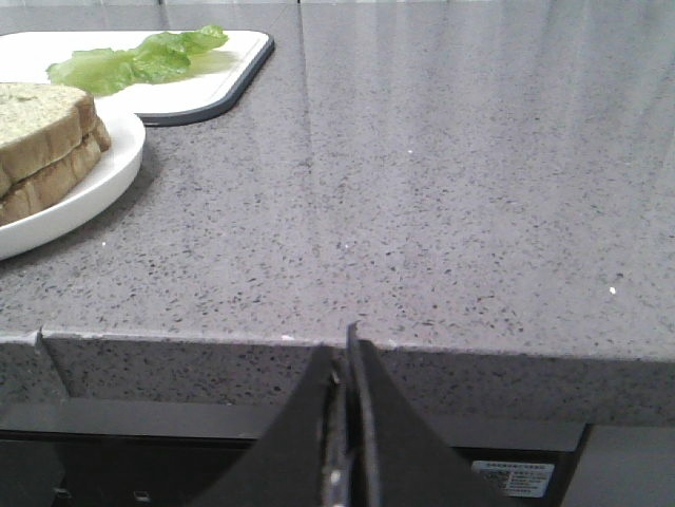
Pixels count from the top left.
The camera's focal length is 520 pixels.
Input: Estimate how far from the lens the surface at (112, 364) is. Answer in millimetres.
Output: 204
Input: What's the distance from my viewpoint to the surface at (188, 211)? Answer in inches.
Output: 10.7
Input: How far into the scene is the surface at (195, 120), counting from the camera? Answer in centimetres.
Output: 37.0
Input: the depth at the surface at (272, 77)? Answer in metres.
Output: 0.454
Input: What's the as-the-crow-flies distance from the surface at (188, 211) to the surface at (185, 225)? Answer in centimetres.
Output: 1.3
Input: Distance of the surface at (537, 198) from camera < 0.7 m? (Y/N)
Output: Y.
